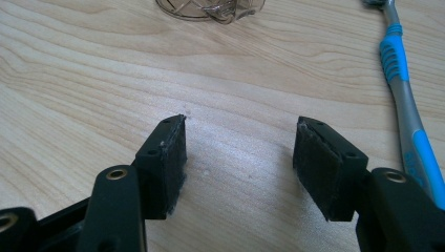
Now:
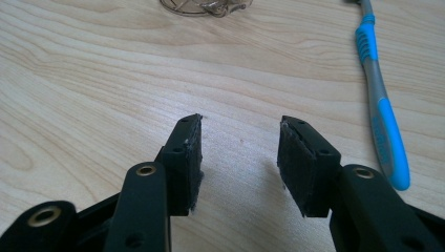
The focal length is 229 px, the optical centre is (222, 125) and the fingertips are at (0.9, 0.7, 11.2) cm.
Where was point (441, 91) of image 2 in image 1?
out of view
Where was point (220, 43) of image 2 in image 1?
[225, 54]
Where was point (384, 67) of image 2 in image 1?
[414, 88]
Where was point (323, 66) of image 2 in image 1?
[344, 85]
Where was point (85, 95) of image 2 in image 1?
[66, 114]
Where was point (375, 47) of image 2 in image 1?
[405, 65]
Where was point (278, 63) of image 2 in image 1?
[292, 80]
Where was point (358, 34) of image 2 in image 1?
[384, 48]
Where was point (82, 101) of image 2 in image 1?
[62, 122]
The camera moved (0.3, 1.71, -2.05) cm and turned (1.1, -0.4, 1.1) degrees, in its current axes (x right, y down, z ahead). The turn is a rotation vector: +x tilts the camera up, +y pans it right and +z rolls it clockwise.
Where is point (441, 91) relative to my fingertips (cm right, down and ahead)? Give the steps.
Match in image 1: out of view, so can't triangulate
Depth by eye ≈ 14.0 cm
Right of the camera = (x - centre x) × depth / focal length = (441 - 222) × 14.0 / 229 = 13.4 cm
Down from the camera = (y - centre y) × depth / focal length = (91 - 125) × 14.0 / 229 = -2.1 cm
Offset = (right, down, depth) - fingertips = (13.4, -2.1, 14.0) - (0.9, 0.7, 11.2) = (12.5, -2.8, 2.8) cm
Is that point where the fingertips would close? no
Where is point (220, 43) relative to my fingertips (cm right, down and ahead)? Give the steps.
Match in image 1: (225, 54)
Lens distortion: small
Corrected for the turn = (225, 54) rotated by (-1.1, 0.4, -1.1) degrees = (225, 59)
Disparity in y = 59 - 43 = 16 px
Pixels from centre = 59 - 125 = -66 px
Depth = (focal length × move down - pixels from centre × move ahead) / disparity = (229 × 1.71 - (-66) × (-2.05)) / 16 = (391.59 - 135.3) / 16 = 256.29 / 16 = 16.0 cm
Right of the camera = (x - centre x) × depth / focal length = (220 - 222) × 16.0 / 229 = -0.1 cm
Down from the camera = (y - centre y) × depth / focal length = (43 - 125) × 16.0 / 229 = -5.7 cm
Offset = (right, down, depth) - fingertips = (-0.1, -5.7, 16.0) - (0.9, 0.7, 11.2) = (-1.0, -6.4, 4.8) cm
Is that point where the fingertips would close? no
